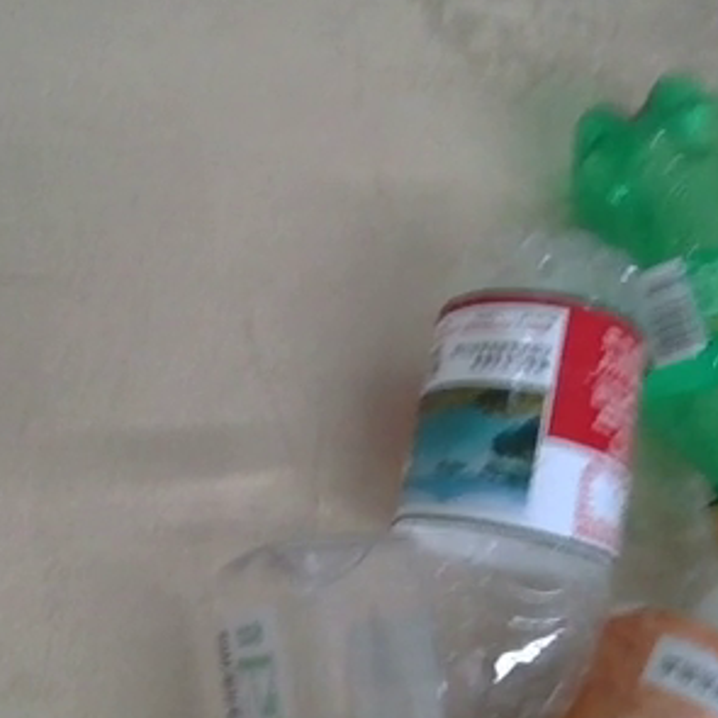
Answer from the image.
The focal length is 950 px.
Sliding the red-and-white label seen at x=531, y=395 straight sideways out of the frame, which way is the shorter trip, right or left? right
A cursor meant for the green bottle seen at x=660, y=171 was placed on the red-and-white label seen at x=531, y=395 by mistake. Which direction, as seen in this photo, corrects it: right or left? right
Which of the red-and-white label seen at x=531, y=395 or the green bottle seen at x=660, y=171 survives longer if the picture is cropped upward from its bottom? the green bottle
